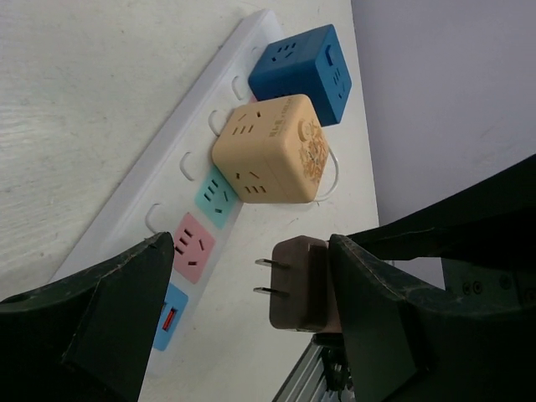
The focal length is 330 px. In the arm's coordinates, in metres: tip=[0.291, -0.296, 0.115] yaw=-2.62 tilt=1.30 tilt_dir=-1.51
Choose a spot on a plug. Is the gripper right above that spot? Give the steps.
Plug: pixel (300, 291)
Going straight down, the gripper lands at: (122, 243)
Gap right in the image ≈ 0.009 m
Gap up in the image ≈ -0.021 m
Image right, in the arm's axes = (cos(yaw), sin(yaw)) = (cos(-2.62), sin(-2.62)) = (-0.867, -0.498)
Image up, in the arm's axes = (-sin(yaw), cos(yaw)) = (0.498, -0.867)
Move = gap right * image right + gap up * image up = 0.009 * (-0.867, -0.498) + (-0.021) * (0.498, -0.867) = (-0.018, 0.014) m
Goal = tip + move = (0.291, -0.296) + (-0.018, 0.014) = (0.273, -0.282) m
Length of the move = sqrt((-0.018)^2 + 0.014^2) = 0.023 m
Lined up (within 0.02 m)? 0.023 >= 0.02, so no
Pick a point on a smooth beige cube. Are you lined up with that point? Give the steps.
Smooth beige cube: pixel (270, 150)
Going straight down, the gripper lands at: (122, 243)
Gap right in the image ≈ 0.037 m
Gap up in the image ≈ 0.055 m
Image right, in the arm's axes = (cos(yaw), sin(yaw)) = (cos(-2.62), sin(-2.62)) = (-0.867, -0.498)
Image up, in the arm's axes = (-sin(yaw), cos(yaw)) = (0.498, -0.867)
Move = gap right * image right + gap up * image up = 0.037 * (-0.867, -0.498) + 0.055 * (0.498, -0.867) = (-0.005, -0.066) m
Goal = tip + move = (0.291, -0.296) + (-0.005, -0.066) = (0.286, -0.362) m
Length of the move = sqrt((-0.005)^2 + (-0.066)^2) = 0.066 m
Lined up (within 0.02 m)? 0.066 >= 0.02, so no
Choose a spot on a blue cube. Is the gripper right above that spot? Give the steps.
Blue cube: pixel (304, 63)
Going straight down, the gripper lands at: (122, 243)
Gap right in the image ≈ 0.076 m
Gap up in the image ≈ 0.130 m
Image right, in the arm's axes = (cos(yaw), sin(yaw)) = (cos(-2.62), sin(-2.62)) = (-0.867, -0.498)
Image up, in the arm's axes = (-sin(yaw), cos(yaw)) = (0.498, -0.867)
Move = gap right * image right + gap up * image up = 0.076 * (-0.867, -0.498) + 0.130 * (0.498, -0.867) = (-0.001, -0.151) m
Goal = tip + move = (0.291, -0.296) + (-0.001, -0.151) = (0.290, -0.447) m
Length of the move = sqrt((-0.001)^2 + (-0.151)^2) = 0.151 m
Lined up (within 0.02 m)? 0.151 >= 0.02, so no
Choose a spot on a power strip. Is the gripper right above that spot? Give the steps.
Power strip: pixel (173, 192)
Going straight down, the gripper lands at: (122, 243)
Gap right in the image ≈ 0.011 m
Gap up in the image ≈ 0.031 m
Image right, in the arm's axes = (cos(yaw), sin(yaw)) = (cos(-2.62), sin(-2.62)) = (-0.867, -0.498)
Image up, in the arm's axes = (-sin(yaw), cos(yaw)) = (0.498, -0.867)
Move = gap right * image right + gap up * image up = 0.011 * (-0.867, -0.498) + 0.031 * (0.498, -0.867) = (0.006, -0.032) m
Goal = tip + move = (0.291, -0.296) + (0.006, -0.032) = (0.297, -0.328) m
Length of the move = sqrt(0.006^2 + (-0.032)^2) = 0.033 m
Lined up (within 0.02 m)? 0.033 >= 0.02, so no
